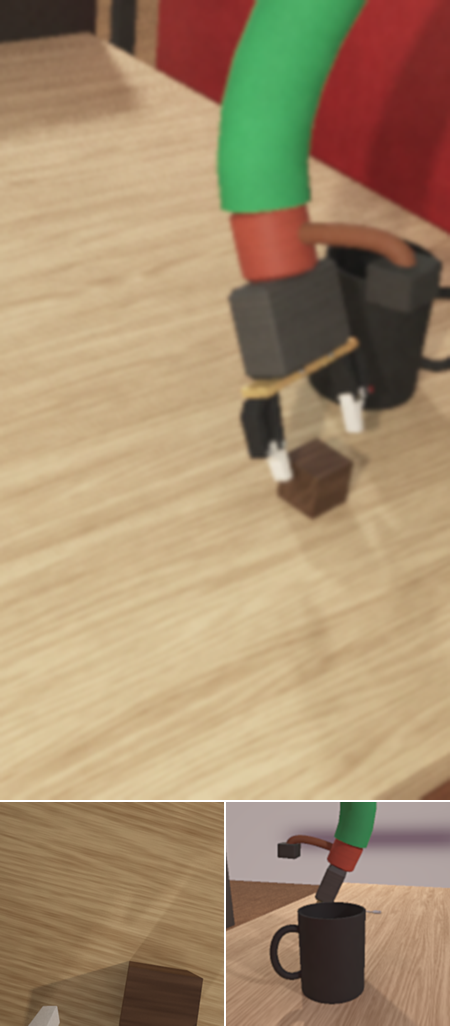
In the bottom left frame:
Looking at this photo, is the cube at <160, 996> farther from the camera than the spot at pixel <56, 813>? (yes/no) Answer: no
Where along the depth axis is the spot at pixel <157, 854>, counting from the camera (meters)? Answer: 0.161 m
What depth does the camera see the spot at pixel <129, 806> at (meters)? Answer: 0.165 m
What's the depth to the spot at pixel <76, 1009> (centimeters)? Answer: 15.6 cm
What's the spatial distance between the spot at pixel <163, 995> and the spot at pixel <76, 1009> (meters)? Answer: 0.057 m
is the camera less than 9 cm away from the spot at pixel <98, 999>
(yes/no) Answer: no
